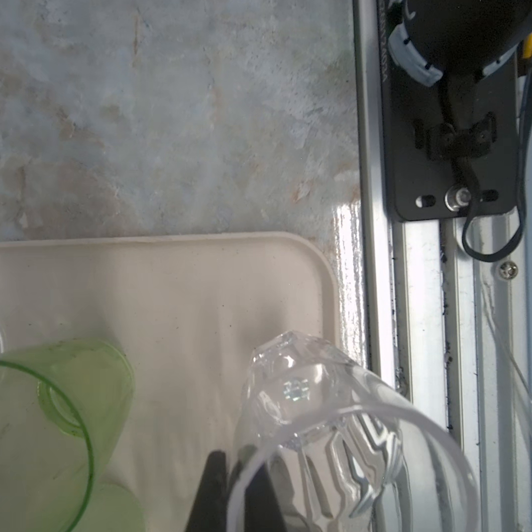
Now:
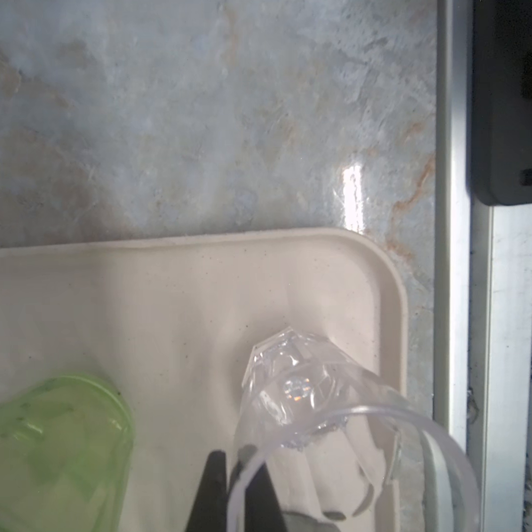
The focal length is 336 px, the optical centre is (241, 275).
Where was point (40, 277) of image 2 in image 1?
[74, 264]
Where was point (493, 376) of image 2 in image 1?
[414, 354]
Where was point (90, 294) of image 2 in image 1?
[109, 278]
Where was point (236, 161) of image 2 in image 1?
[218, 186]
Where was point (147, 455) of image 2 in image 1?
[143, 407]
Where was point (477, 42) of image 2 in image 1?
[383, 111]
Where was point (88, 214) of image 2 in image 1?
[112, 220]
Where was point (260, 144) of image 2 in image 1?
[235, 175]
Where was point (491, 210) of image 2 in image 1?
[403, 225]
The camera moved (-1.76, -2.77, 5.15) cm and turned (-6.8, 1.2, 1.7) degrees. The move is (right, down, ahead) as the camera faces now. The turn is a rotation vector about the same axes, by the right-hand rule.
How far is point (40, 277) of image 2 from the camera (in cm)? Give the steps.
Same point in image 1: (74, 264)
Lens distortion: small
Without the rotation = (74, 264) rotated by (6.8, -1.2, -1.7) degrees = (63, 229)
Shift in y = 229 - 277 = -48 px
Pixels from centre = 229 - 275 = -46 px
Depth = (focal length × move down - pixels from centre × move ahead) / shift = (336 × (-2.77) - (-46) × 5.15) / (-48) = (-930.72 - (-236.9)) / (-48) = -693.82 / (-48) = 14.5 cm
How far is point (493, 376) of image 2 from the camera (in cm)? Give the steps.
Same point in image 1: (414, 354)
Lens distortion: small, but non-square pixels can throw off triangulation
Depth ≈ 15.9 cm
